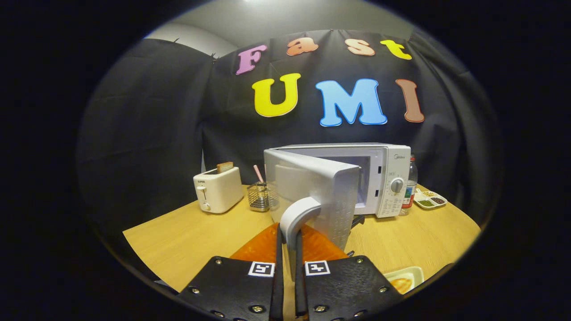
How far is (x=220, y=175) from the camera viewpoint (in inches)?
18.43

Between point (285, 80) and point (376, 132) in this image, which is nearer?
point (376, 132)

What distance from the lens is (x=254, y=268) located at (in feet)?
0.197

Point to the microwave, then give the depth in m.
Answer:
[383, 178], 0.324 m

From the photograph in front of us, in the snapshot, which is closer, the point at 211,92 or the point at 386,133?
the point at 386,133

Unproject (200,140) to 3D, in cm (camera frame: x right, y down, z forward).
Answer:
(-63.2, -21.3, 89.2)

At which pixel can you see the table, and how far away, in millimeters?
(187, 240), 286 millimeters

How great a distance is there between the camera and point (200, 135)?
2.895 feet

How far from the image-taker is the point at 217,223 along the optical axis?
0.405m

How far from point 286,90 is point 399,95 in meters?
0.627

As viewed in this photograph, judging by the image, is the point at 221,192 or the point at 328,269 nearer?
the point at 328,269

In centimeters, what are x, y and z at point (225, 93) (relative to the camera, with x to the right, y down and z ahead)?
(-44.0, -57.8, 82.3)

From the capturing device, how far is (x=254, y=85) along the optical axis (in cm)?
75.9

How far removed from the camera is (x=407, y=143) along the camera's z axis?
55.2 cm

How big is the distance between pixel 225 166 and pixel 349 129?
0.583m

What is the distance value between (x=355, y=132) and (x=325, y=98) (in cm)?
24.7

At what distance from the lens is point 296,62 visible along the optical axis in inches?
26.09

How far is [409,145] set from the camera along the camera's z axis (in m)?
0.549

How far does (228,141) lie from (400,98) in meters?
1.054
